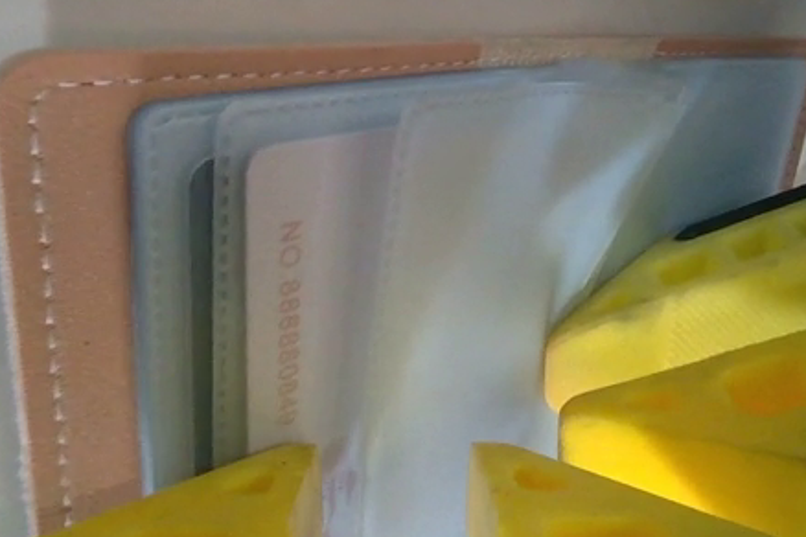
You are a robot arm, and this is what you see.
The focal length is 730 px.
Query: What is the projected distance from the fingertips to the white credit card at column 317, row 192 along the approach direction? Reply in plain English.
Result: 1.1 centimetres.
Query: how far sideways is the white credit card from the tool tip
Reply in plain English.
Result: I'd say 0.9 centimetres to the left.
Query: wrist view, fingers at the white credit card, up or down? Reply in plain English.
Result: Head up to aim at the white credit card.
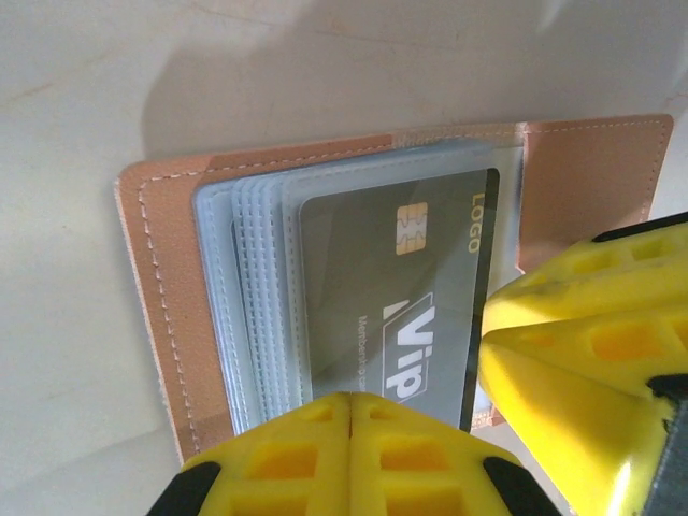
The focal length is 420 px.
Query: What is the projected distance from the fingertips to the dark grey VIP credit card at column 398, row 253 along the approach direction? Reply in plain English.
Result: 1.5 centimetres.
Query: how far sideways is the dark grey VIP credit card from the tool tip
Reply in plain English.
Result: I'd say 1.0 centimetres to the right.
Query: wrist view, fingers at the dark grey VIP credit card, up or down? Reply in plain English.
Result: Head up to aim at the dark grey VIP credit card.
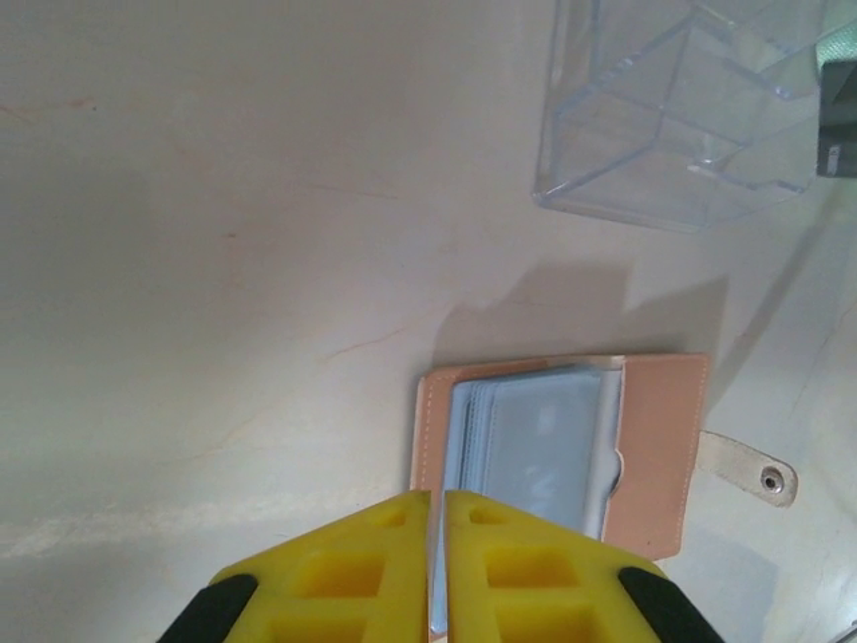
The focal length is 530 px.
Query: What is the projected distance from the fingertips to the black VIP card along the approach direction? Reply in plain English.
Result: 24.5 centimetres.
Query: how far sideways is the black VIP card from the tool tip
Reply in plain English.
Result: I'd say 22.5 centimetres to the right.
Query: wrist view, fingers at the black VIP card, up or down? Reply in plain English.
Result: Head up to aim at the black VIP card.
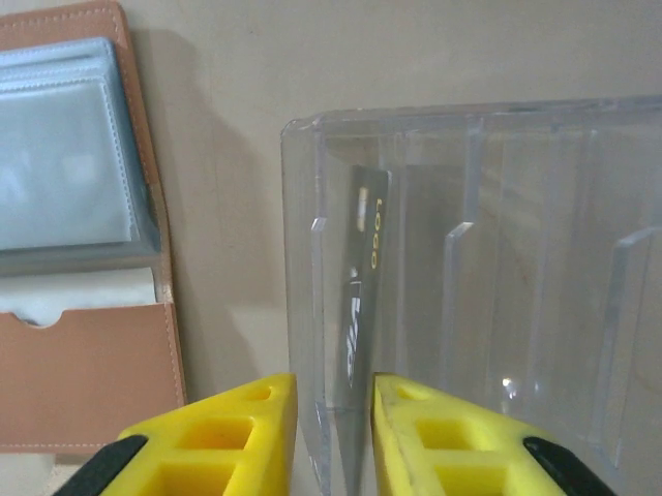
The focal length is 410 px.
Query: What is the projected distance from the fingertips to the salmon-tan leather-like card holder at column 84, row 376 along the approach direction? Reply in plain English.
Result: 4.3 centimetres.
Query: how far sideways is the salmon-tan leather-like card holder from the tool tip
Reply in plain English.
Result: I'd say 9.4 centimetres to the left.
